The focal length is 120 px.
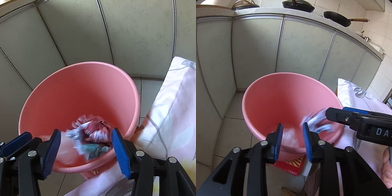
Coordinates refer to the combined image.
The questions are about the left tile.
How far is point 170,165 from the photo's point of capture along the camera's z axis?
0.063 metres

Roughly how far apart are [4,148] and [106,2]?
0.679 metres

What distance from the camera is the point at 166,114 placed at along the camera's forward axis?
0.139 metres

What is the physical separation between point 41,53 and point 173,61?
69.1 centimetres

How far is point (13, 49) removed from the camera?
434mm

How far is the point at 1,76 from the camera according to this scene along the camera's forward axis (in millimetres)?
395

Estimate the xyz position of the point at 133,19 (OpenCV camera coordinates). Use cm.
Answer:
(19.7, -41.1, 49.4)

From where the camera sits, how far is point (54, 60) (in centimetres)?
75.9

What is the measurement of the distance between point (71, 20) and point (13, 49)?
1.205ft

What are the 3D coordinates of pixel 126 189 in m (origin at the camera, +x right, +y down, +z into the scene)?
(0.035, 0.100, 0.098)

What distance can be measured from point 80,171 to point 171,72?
0.741 feet

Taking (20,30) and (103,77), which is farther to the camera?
(20,30)

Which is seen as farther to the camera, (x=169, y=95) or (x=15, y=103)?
(x=15, y=103)

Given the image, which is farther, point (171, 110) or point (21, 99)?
point (21, 99)

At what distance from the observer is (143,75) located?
2.568ft

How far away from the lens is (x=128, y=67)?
0.762m

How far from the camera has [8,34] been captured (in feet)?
1.243

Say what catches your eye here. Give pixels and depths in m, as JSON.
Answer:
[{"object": "pink bucket", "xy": [85, 93], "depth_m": 0.307}]
